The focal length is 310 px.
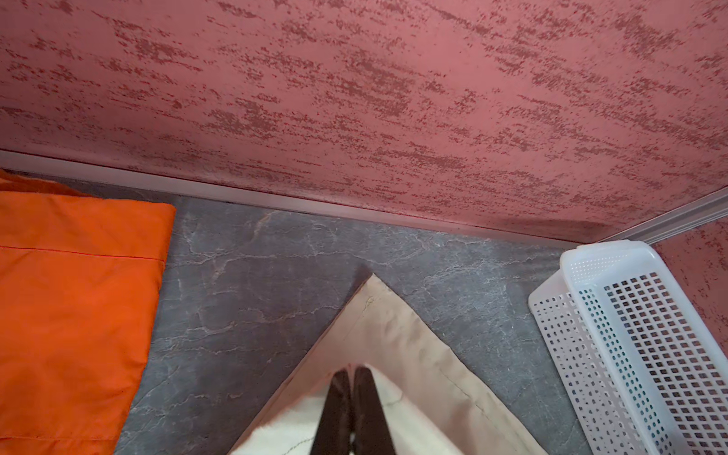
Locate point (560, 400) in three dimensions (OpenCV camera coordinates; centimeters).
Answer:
(28.6, 23.4, 47.2)

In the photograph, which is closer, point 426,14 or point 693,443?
point 426,14

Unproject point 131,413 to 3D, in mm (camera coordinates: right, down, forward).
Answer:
(-210, 156, 274)

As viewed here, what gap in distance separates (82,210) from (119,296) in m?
0.088

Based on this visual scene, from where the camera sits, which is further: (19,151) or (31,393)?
(19,151)

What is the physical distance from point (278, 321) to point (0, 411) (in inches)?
8.78

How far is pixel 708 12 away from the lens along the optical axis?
25.5 cm

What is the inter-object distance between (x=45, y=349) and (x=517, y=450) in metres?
0.518

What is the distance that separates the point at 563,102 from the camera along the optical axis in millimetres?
327

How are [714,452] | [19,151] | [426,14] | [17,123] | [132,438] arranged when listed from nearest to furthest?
[426,14]
[132,438]
[17,123]
[19,151]
[714,452]

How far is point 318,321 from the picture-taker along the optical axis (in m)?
0.375

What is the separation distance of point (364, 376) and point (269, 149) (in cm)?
31.7

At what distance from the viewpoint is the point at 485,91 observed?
0.305m

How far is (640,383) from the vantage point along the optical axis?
54.0 cm

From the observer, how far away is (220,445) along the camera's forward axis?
290 mm

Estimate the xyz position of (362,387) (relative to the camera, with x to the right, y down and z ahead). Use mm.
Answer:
(-1, 40, 86)

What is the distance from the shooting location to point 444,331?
444 millimetres

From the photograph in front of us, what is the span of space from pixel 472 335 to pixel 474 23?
374 millimetres

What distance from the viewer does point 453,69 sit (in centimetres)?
27.9

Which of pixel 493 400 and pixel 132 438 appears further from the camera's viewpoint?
pixel 493 400

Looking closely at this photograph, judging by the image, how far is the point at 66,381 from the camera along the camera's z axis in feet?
0.830

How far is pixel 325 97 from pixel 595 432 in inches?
20.90

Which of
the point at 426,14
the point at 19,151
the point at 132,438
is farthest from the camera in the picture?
the point at 19,151
